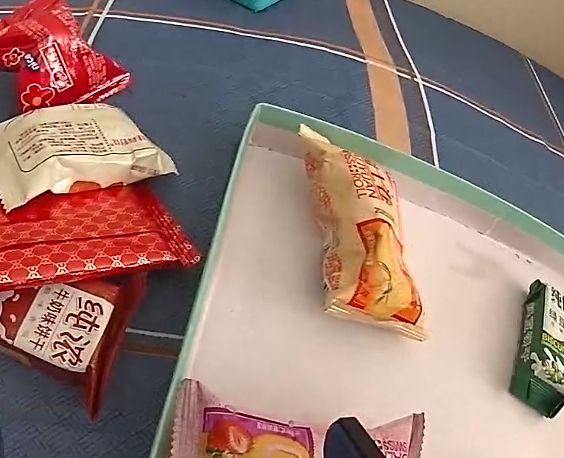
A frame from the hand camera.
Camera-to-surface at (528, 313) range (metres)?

0.248 metres

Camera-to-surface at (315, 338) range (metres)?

0.205 metres

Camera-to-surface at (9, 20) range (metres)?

0.209 metres

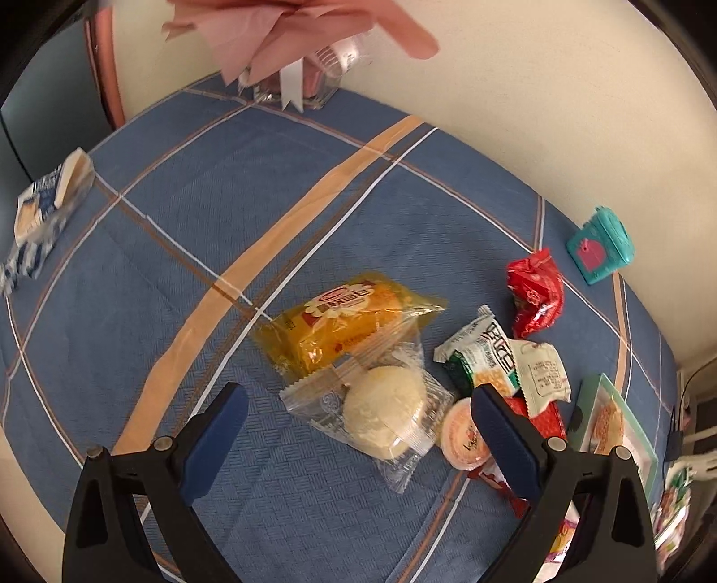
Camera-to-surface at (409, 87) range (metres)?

0.334 metres

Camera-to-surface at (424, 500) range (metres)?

0.159 metres

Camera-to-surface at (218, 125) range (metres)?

0.268 metres

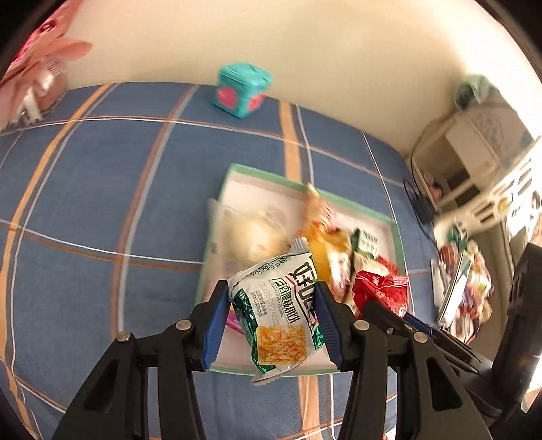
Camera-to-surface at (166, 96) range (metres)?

0.304 metres

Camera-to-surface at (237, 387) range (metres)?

0.170 metres

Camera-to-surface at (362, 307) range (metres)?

0.146 metres

